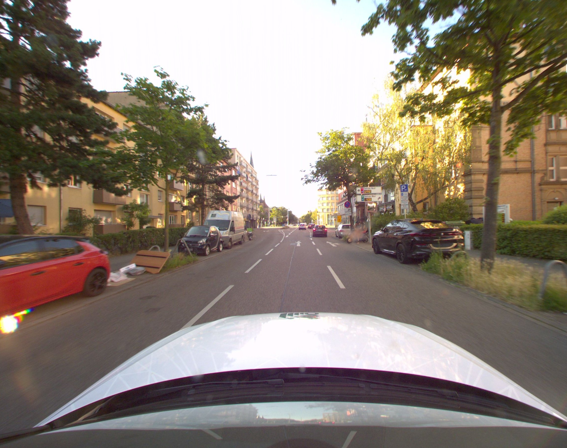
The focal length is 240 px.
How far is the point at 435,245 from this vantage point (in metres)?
7.77

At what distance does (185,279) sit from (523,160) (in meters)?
24.3

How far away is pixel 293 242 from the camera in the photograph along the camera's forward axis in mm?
18482

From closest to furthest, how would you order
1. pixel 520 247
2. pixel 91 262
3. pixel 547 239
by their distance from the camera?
pixel 91 262
pixel 547 239
pixel 520 247

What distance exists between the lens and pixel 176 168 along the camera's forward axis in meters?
9.33

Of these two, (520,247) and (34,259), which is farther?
(520,247)

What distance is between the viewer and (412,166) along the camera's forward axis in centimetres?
2209

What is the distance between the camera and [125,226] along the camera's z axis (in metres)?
22.3

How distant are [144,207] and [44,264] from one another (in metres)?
20.2

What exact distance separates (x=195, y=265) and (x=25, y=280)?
5.75 m

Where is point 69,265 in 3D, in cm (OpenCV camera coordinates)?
(-434, 83, 514)

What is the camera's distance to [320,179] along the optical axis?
21900 mm

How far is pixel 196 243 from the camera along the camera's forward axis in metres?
12.4

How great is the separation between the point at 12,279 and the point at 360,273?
24.0 feet

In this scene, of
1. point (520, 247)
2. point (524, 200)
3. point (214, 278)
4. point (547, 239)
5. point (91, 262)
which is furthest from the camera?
point (524, 200)

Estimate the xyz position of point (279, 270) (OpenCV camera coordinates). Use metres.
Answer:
(-0.11, 1.48, 7.75)

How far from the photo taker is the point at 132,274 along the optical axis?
8017 millimetres

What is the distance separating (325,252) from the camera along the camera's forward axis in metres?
12.2

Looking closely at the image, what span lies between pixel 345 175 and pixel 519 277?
49.2ft

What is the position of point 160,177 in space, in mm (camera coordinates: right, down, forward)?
(-5592, -2104, 11305)

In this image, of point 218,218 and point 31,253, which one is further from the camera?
point 218,218

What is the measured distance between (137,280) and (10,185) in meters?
7.23

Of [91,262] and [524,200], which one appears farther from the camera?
[524,200]
